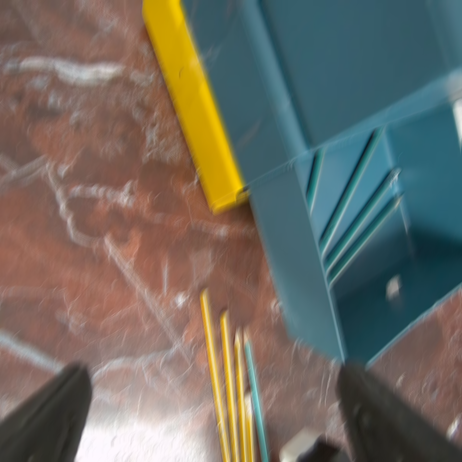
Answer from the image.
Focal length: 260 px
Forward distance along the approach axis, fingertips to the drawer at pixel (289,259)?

Close to 0.093 m.

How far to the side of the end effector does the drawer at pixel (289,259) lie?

It comes to 0.054 m right.

